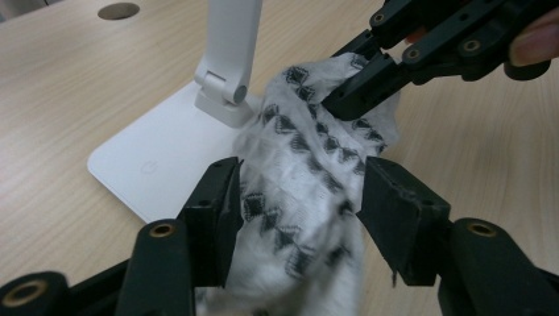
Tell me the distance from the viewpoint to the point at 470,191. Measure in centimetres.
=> 20.0
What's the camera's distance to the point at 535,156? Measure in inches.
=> 8.8
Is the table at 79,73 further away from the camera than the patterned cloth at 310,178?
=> yes
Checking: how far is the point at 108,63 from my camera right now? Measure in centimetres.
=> 28.4
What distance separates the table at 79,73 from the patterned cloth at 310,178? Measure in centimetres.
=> 27.4
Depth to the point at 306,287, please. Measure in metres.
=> 0.086
